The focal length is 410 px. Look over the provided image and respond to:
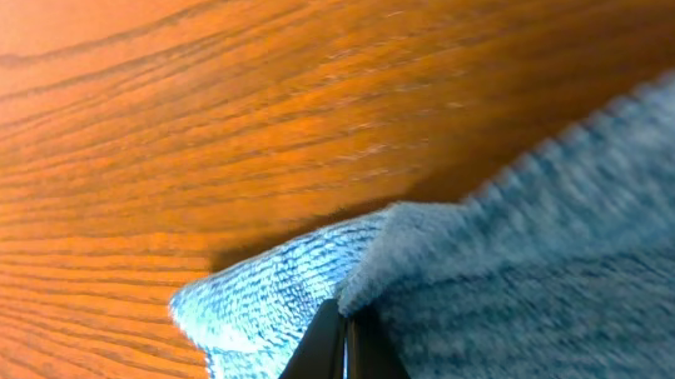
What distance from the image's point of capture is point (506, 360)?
0.265ft

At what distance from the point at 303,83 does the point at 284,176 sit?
0.025 metres

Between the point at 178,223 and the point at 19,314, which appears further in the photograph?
the point at 19,314

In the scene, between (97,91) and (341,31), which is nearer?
(341,31)

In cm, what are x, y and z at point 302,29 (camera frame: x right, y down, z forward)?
(-0.9, -4.2, 10.5)

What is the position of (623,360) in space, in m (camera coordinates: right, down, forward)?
(0.051, 0.030, 0.071)

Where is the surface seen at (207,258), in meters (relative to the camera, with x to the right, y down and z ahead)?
(-0.040, 0.021, 0.128)

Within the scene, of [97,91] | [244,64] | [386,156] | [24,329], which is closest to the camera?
[386,156]

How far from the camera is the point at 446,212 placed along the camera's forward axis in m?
0.083

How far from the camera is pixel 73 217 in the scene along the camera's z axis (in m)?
0.169

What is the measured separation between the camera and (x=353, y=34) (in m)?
0.097

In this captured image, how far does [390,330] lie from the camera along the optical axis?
92mm

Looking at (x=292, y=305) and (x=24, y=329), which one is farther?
(x=24, y=329)

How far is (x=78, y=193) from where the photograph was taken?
166 millimetres

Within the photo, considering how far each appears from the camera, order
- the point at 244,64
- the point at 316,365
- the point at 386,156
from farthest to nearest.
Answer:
the point at 244,64
the point at 386,156
the point at 316,365

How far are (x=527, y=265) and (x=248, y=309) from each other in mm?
72

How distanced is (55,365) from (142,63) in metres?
0.142

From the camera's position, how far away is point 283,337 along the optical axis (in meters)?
0.106

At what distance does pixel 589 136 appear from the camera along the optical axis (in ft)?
0.231

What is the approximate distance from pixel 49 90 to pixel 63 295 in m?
0.089

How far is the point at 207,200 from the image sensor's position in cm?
12.6

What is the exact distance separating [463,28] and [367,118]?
0.029 meters

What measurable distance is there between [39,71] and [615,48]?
213mm
